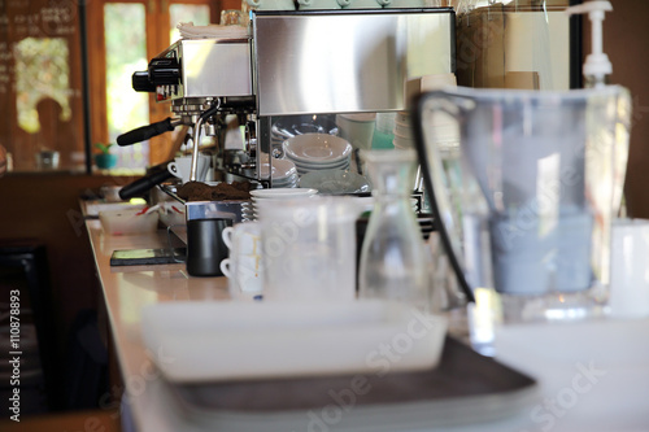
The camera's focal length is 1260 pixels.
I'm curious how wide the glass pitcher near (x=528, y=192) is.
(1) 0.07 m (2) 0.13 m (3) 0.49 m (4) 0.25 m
4
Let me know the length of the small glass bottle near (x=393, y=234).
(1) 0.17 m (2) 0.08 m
1
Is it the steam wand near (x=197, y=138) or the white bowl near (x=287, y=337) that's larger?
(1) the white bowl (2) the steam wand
1
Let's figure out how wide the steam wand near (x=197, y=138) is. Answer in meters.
0.01 m
